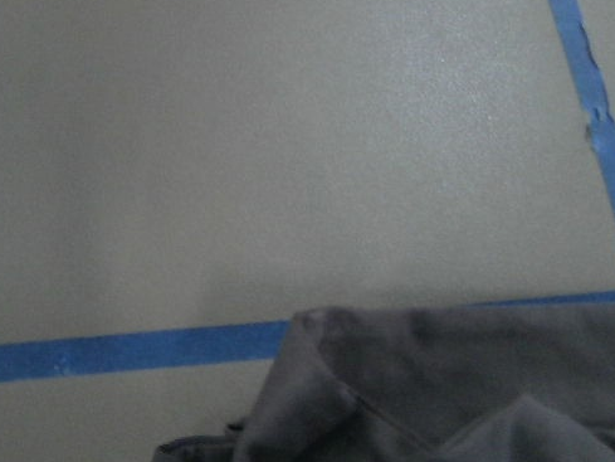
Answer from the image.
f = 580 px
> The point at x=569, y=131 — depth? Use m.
0.188m
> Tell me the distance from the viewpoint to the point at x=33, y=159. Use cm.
17.6cm
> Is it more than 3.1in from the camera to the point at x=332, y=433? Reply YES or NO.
YES
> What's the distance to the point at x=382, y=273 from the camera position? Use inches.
6.7in
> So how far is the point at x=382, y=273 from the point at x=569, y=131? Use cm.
7.7cm
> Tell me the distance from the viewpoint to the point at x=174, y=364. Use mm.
159mm
